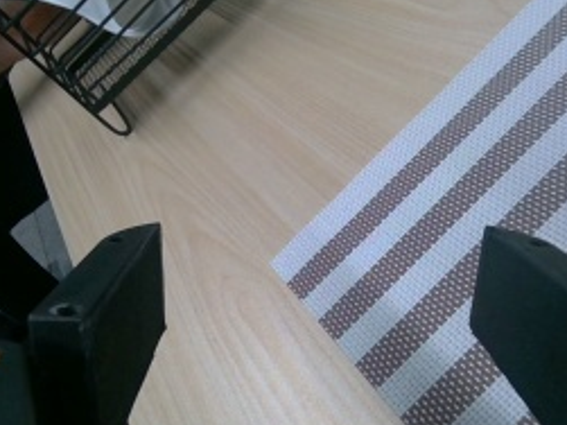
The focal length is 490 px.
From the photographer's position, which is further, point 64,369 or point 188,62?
point 188,62

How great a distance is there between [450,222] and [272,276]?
0.073 meters

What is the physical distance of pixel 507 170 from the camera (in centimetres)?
17.4

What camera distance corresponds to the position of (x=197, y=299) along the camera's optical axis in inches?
8.57

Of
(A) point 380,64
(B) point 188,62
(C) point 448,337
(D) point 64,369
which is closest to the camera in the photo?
(D) point 64,369

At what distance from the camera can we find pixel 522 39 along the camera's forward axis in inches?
7.88

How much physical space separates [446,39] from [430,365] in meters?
0.145

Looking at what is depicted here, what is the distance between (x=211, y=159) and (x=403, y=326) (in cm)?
14.5

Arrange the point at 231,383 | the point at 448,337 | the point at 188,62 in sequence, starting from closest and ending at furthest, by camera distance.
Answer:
1. the point at 448,337
2. the point at 231,383
3. the point at 188,62

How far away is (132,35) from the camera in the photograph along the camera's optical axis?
0.302m

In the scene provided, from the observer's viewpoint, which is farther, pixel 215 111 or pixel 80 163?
pixel 80 163

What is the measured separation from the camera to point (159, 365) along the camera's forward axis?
20.9cm

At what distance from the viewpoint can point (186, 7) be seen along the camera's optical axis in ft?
1.020

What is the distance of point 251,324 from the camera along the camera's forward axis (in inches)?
7.69

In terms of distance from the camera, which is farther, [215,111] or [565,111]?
[215,111]

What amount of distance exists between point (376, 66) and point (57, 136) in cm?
27.0

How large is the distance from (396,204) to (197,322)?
0.097 meters

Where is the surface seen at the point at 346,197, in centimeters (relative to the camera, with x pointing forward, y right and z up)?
(20.4, 2.6, 0.6)

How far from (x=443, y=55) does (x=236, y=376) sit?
0.162 m

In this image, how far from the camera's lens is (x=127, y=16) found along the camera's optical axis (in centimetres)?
29.8

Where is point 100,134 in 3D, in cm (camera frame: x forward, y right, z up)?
(35.0, -13.2, 5.6)

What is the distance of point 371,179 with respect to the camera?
20.3 cm

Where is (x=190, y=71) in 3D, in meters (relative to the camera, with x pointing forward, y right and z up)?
(0.329, -0.062, 0.095)
